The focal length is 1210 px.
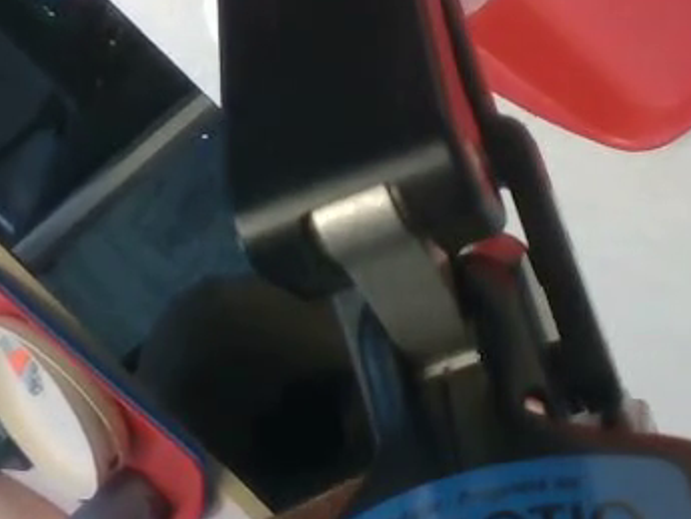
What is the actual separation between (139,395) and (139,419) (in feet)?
0.093

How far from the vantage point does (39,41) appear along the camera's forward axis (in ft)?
4.851

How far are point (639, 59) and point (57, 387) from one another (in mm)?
874

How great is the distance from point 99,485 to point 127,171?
23.14 inches

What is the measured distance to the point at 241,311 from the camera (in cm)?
177.4

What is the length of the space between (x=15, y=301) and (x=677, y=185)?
87.1 cm

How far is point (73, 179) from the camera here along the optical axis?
167.9cm

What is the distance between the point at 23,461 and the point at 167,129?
520 mm

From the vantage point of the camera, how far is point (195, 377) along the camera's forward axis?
1.725 m

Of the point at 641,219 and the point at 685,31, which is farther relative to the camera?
the point at 641,219

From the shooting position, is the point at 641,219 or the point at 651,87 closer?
the point at 651,87

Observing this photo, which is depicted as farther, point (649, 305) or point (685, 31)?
point (649, 305)

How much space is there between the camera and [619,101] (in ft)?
1.750

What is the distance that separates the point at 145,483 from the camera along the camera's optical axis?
1.367 metres

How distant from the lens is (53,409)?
130.9 cm

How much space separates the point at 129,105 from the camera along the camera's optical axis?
1634 millimetres

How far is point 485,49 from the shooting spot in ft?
1.747

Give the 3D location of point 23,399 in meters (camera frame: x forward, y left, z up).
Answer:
(1.371, 0.365, -0.159)

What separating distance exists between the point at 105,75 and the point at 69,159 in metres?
0.148

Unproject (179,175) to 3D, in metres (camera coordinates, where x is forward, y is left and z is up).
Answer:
(2.406, 0.330, 0.167)

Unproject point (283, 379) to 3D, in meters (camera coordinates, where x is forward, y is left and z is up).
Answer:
(1.782, 0.091, -0.177)
